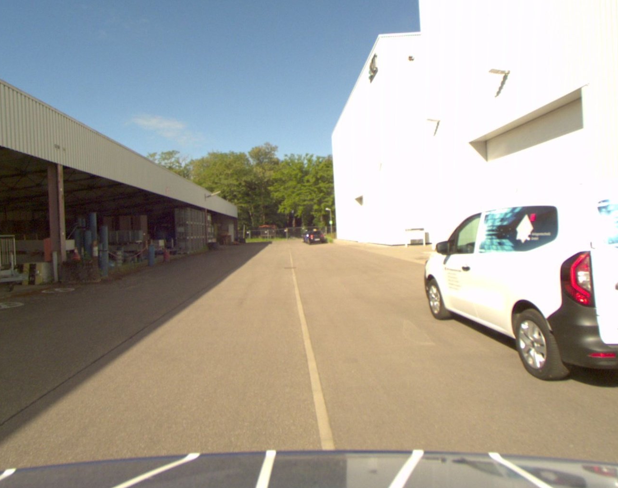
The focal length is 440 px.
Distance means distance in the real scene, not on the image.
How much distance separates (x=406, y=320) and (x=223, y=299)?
4830 millimetres

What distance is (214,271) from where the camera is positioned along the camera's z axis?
18.1m

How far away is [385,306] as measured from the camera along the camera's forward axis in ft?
30.5

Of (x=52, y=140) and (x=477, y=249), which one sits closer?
(x=477, y=249)

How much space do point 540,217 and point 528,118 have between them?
1009 cm

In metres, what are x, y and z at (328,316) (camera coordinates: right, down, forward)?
(0.32, 1.40, 8.52)

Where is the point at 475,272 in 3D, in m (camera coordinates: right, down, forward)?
(1.93, 0.33, 5.34)

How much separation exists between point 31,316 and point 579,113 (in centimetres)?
1392

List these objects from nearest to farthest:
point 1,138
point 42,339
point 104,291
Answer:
point 42,339
point 1,138
point 104,291

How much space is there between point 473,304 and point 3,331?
304 inches

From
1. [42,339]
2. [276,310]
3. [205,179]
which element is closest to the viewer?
[42,339]

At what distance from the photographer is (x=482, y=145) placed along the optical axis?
16.9m

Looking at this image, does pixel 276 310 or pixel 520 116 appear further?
pixel 520 116

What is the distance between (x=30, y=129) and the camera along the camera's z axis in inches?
462

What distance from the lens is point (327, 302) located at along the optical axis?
33.7 feet

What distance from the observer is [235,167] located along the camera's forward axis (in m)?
76.0

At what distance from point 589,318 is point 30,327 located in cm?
844

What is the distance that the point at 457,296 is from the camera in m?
5.87

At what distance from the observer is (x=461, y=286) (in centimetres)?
569

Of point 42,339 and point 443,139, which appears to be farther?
point 443,139

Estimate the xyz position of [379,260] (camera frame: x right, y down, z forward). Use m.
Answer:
(3.22, 0.76, 21.12)

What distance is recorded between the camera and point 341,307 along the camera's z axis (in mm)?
9502

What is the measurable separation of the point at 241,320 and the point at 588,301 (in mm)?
5760
